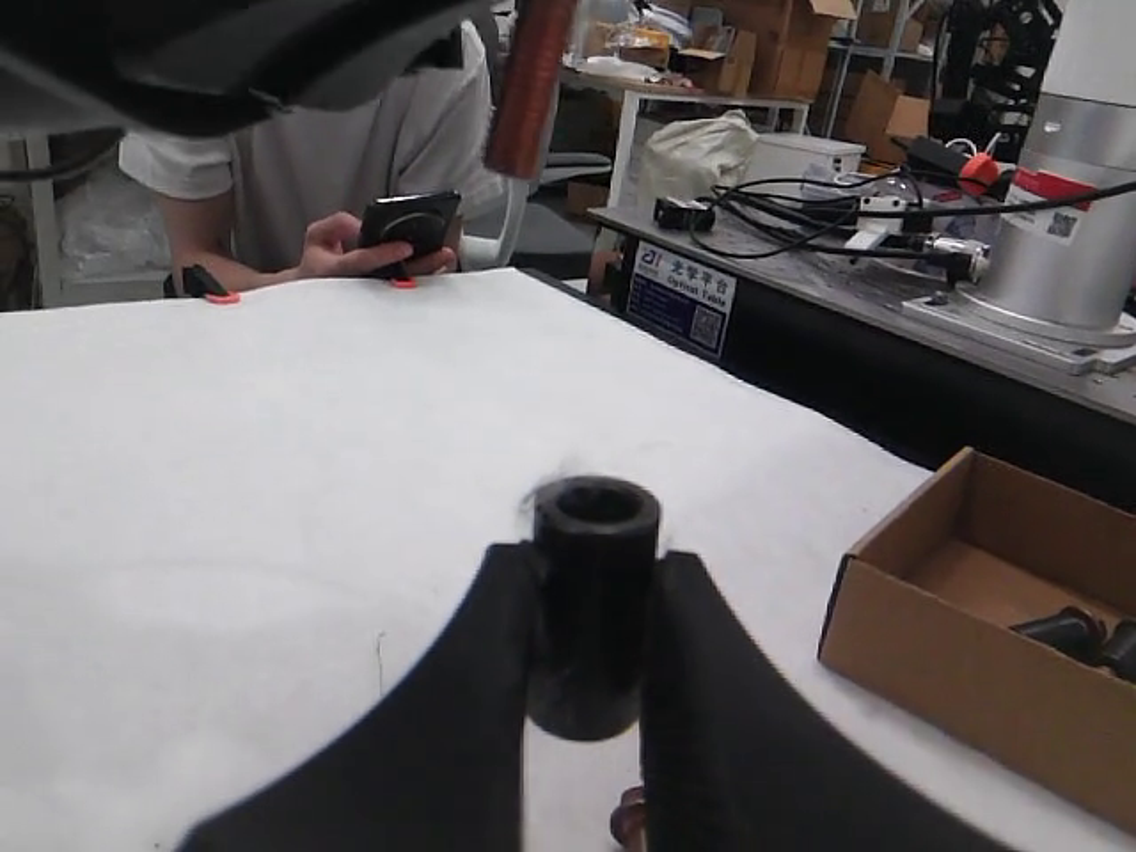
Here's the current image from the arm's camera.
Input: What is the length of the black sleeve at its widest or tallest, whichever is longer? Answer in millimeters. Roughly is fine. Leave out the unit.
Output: 36
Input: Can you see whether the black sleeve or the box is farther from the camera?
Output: box
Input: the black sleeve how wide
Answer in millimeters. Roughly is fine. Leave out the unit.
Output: 14
